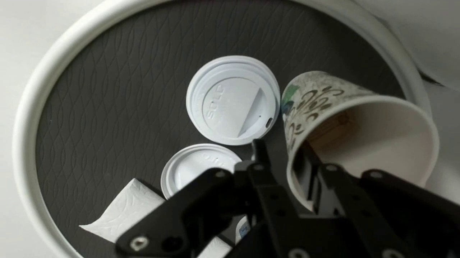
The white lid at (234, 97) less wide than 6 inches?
Yes.
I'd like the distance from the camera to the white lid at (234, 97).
24.2 centimetres.
